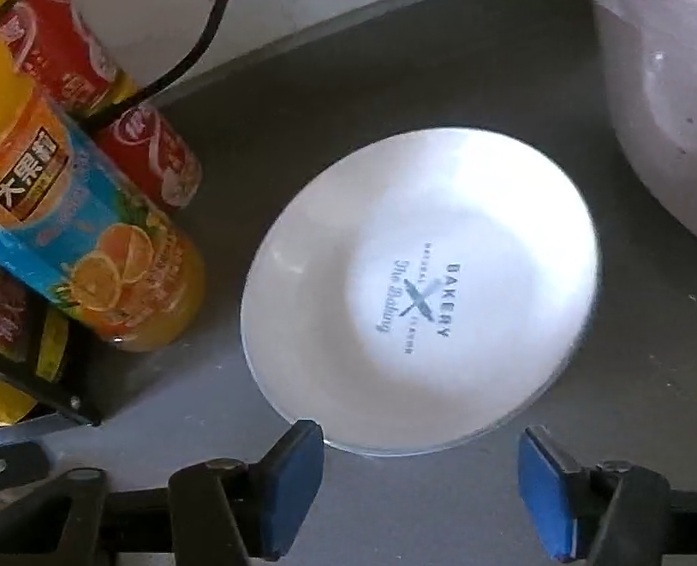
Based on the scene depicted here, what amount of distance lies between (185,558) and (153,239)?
297mm

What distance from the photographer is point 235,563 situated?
68 mm

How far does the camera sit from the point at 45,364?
36.4cm

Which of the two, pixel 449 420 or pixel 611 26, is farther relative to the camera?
pixel 449 420

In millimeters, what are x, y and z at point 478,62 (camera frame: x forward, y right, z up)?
(402, 85, 148)

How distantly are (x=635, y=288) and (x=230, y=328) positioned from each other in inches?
8.93

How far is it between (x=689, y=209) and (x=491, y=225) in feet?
0.351

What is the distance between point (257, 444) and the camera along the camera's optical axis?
1.067 feet

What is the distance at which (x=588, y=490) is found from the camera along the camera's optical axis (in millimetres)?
92

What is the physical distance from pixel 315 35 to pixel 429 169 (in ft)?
0.472

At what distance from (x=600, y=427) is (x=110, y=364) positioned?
30.3cm

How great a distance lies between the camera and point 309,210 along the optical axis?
35.3cm

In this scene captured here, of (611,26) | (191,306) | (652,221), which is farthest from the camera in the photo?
(191,306)

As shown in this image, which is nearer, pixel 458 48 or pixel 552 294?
pixel 552 294

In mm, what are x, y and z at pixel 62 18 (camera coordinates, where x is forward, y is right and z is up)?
(340, -180, 161)

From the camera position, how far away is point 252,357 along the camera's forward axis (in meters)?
0.313

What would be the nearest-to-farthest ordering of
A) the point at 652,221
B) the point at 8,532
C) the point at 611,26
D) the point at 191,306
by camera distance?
1. the point at 8,532
2. the point at 611,26
3. the point at 652,221
4. the point at 191,306

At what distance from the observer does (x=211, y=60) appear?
1.414 feet

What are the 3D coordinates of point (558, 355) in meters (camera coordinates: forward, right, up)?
(0.249, 0.085, -0.030)

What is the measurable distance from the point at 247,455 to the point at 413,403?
0.096 metres

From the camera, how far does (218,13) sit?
30.0cm

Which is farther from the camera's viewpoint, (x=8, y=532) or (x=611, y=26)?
(x=611, y=26)

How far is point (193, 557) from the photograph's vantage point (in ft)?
0.228
